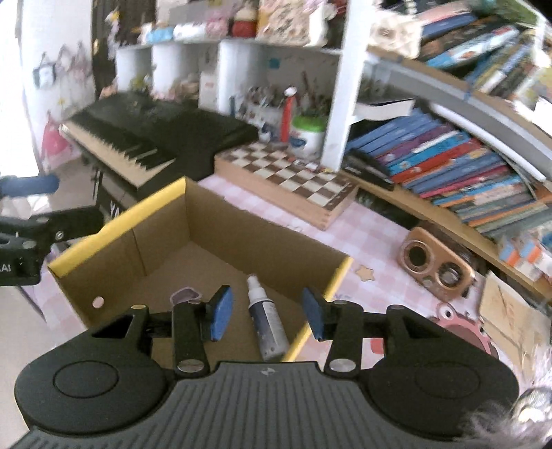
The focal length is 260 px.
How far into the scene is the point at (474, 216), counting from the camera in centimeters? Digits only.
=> 45.4
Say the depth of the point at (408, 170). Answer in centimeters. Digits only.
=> 51.5
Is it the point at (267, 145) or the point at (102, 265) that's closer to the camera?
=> point at (102, 265)
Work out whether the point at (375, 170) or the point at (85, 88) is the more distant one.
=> point at (85, 88)
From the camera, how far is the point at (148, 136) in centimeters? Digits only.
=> 64.0
